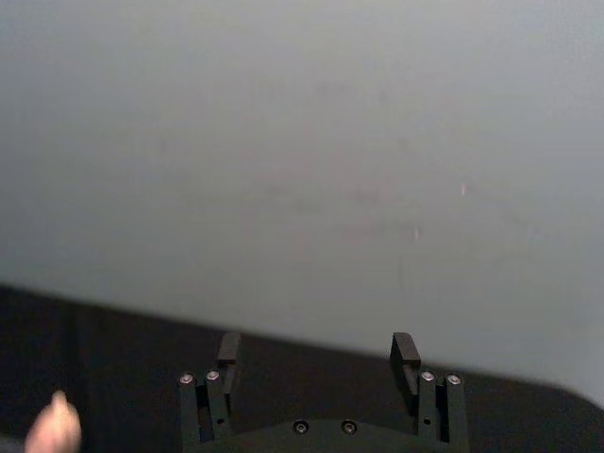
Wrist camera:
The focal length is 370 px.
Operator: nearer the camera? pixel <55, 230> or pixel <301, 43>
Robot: Pixel <301, 43>
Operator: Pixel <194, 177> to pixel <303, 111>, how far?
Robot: 13.8 centimetres
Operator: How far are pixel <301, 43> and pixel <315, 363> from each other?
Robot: 32.6 centimetres
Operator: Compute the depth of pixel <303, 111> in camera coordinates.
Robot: 36.1 centimetres
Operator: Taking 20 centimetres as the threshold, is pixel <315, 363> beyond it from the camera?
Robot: Yep
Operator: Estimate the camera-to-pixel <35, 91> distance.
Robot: 40.2 centimetres
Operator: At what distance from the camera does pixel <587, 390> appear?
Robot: 41.0 centimetres
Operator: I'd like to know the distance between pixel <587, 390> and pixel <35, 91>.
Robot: 69.2 centimetres
